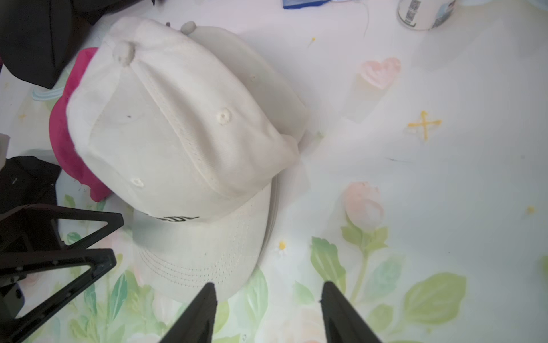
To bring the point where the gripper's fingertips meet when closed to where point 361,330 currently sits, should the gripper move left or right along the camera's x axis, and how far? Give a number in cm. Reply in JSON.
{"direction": "right", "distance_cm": 3.0}

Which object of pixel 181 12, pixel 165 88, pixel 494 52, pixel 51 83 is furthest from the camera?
pixel 51 83

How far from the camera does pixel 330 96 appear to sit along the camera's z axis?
208 millimetres

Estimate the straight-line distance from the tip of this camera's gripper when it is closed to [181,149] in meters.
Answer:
0.09

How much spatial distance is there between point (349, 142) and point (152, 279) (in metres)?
0.28

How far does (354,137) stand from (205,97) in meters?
0.15

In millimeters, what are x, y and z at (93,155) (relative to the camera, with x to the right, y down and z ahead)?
(-120, -16, 131)

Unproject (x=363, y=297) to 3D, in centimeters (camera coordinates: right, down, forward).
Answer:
(8.5, 9.8, 17.2)

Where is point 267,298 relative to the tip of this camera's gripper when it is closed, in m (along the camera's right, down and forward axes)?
(-0.002, 0.063, 0.101)

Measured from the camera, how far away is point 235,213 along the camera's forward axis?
0.692 feet

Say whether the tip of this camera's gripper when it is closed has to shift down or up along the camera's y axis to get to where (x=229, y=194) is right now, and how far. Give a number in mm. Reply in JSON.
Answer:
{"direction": "up", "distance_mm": 40}

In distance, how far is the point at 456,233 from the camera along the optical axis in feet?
0.52

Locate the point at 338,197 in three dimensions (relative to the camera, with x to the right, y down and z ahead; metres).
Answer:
(0.069, 0.017, 0.190)

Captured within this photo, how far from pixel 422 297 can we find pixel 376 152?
0.398 ft

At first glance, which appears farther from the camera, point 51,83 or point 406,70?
point 51,83

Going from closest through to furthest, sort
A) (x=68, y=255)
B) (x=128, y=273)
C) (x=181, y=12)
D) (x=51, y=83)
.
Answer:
(x=68, y=255) → (x=128, y=273) → (x=181, y=12) → (x=51, y=83)

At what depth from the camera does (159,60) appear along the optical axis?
12.2cm

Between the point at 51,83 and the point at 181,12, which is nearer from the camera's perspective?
the point at 181,12

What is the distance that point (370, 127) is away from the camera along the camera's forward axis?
0.628 ft

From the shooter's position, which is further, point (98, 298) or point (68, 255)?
point (98, 298)

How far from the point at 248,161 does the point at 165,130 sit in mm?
55

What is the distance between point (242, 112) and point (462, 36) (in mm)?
223

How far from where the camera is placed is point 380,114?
0.624ft

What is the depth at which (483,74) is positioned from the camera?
0.17m

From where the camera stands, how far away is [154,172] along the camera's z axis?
130mm

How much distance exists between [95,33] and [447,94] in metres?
0.55

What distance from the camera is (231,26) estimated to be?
0.27 m
